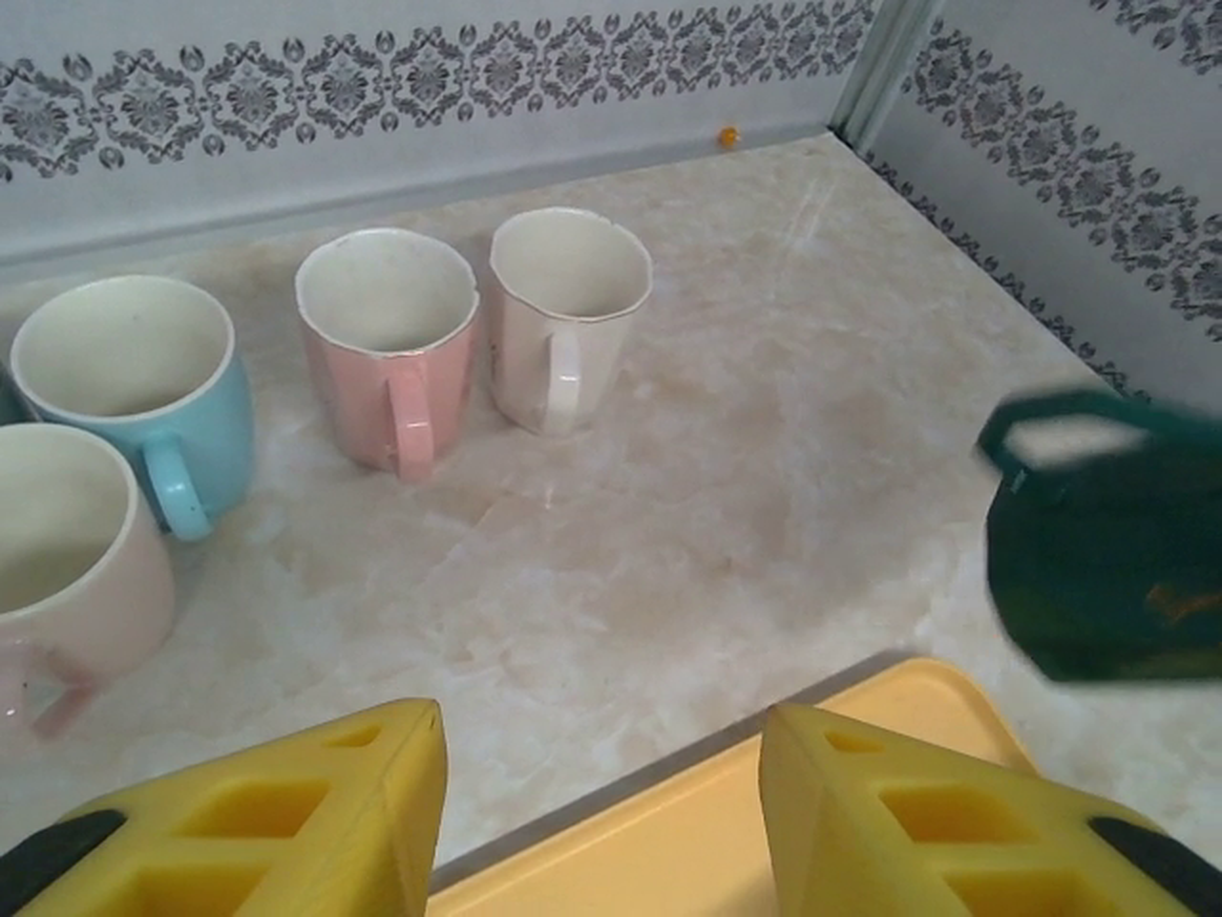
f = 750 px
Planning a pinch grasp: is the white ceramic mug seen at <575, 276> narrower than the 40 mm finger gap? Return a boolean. false
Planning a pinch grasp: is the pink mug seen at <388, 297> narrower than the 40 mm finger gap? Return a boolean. false
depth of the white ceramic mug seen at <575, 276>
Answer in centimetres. 41.5 cm
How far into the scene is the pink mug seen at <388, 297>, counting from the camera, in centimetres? 37.8 cm
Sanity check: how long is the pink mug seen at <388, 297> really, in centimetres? 12.4 cm
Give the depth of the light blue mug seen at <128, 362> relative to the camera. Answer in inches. 13.4 in
